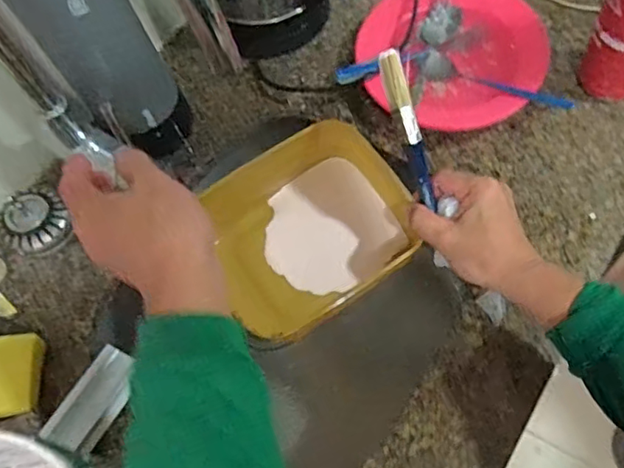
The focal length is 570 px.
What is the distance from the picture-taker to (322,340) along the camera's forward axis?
0.729 m

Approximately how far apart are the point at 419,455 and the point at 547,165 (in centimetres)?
35.3

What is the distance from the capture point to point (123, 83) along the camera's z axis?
0.628m

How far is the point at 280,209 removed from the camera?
2.049 ft

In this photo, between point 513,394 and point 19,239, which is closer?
point 513,394

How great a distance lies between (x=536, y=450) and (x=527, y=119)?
1.037 meters

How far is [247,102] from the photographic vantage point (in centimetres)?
73.6

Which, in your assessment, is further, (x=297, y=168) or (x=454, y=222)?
(x=297, y=168)

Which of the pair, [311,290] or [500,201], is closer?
[500,201]

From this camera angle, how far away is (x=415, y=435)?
51.3 centimetres

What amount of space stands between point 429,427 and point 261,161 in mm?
313

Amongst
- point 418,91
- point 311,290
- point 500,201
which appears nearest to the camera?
point 500,201

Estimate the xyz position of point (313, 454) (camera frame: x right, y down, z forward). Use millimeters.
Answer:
(2, 280, 703)

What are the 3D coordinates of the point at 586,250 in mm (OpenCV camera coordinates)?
(292, 16, 569)

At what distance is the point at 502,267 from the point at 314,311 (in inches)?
7.86

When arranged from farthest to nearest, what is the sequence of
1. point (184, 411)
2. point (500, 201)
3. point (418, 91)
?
point (418, 91), point (500, 201), point (184, 411)

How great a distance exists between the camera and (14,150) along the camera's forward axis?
0.693 metres

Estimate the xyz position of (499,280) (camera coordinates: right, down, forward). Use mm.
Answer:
(160, 39, 464)

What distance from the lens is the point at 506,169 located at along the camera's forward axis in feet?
2.075

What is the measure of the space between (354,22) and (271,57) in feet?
0.379

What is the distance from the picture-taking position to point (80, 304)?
651 mm

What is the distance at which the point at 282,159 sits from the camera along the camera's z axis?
23.51 inches

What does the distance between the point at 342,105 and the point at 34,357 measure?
42.9cm
